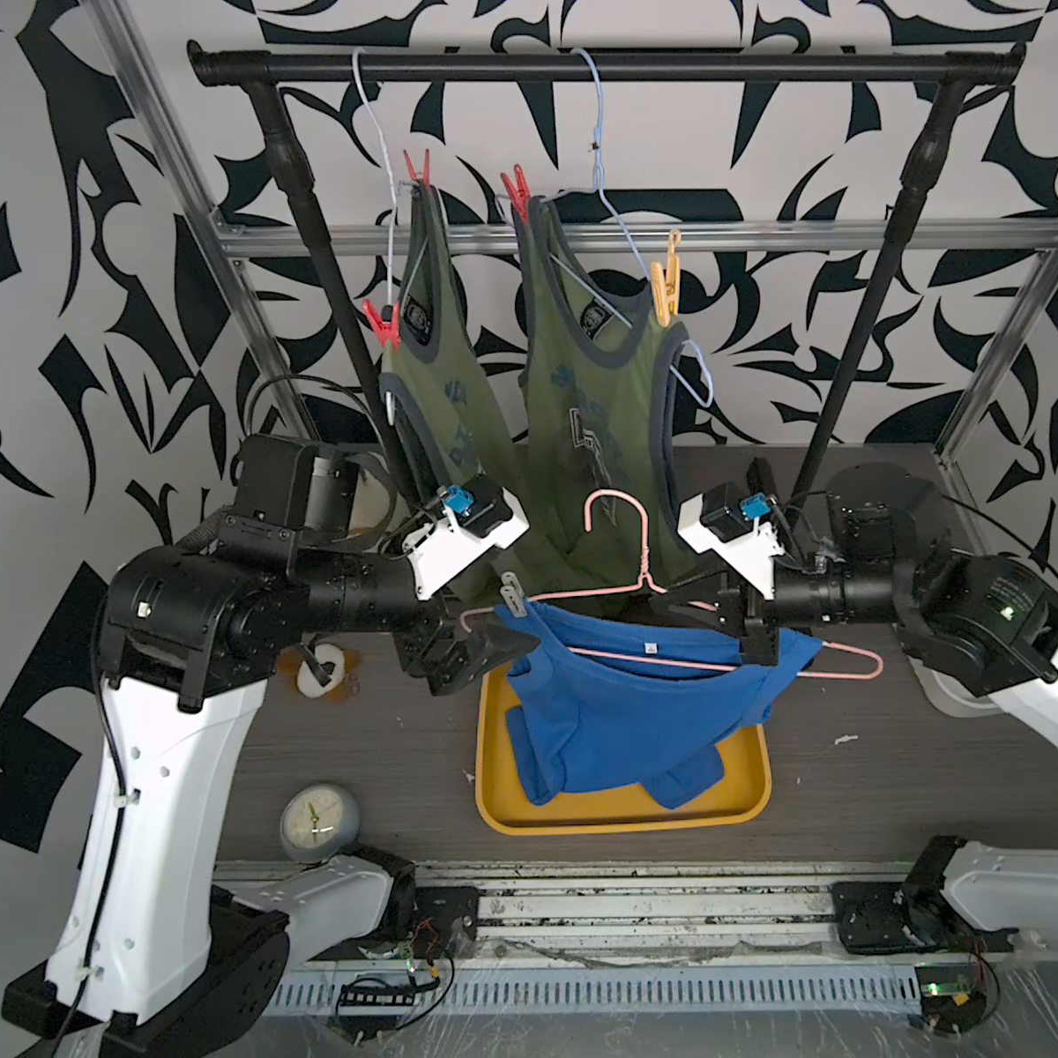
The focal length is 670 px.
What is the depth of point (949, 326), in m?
1.09
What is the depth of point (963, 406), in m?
1.19
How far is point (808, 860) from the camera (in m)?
0.80
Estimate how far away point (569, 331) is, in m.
0.76
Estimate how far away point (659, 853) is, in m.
0.80
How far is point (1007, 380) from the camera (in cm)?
111.5
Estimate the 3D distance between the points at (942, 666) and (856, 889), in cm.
48.8
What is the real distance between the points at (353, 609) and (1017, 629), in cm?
42.6
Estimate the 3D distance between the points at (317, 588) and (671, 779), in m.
0.56
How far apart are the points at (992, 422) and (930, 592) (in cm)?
85.6
